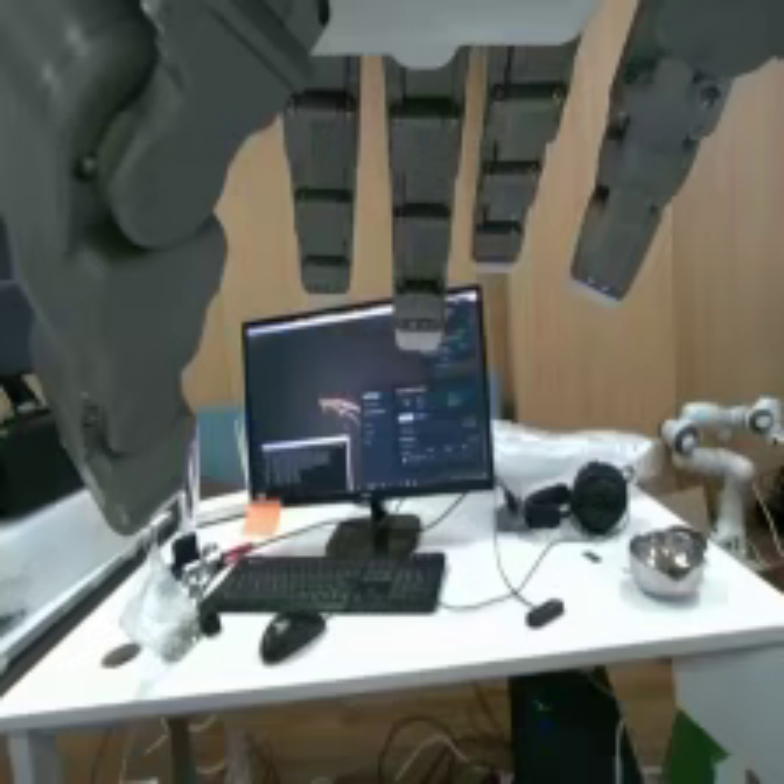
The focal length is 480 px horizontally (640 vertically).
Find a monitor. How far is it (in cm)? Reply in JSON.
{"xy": [337, 411], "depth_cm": 107.1}
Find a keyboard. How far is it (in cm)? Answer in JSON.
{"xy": [376, 586], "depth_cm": 87.7}
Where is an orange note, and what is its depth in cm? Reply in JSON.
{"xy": [264, 519], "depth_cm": 107.0}
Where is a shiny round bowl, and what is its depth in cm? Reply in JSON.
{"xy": [666, 565], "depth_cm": 75.7}
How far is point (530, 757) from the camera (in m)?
0.90
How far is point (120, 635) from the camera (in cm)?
87.5
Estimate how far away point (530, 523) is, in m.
1.03
